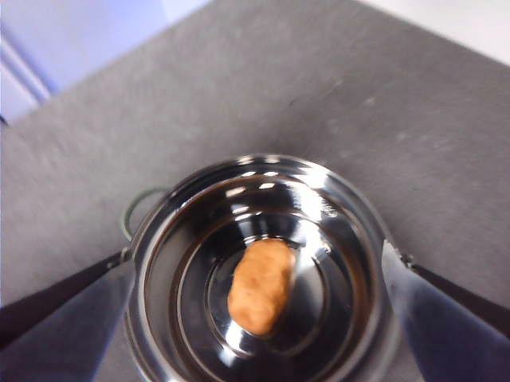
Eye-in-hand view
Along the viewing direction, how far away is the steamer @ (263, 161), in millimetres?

355 mm.

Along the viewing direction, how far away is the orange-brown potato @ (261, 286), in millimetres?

333 mm.

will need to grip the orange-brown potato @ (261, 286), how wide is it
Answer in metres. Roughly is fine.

0.06 m.

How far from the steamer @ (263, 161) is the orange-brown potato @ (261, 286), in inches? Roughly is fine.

5 in.

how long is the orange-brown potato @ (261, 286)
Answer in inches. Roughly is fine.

4 in.

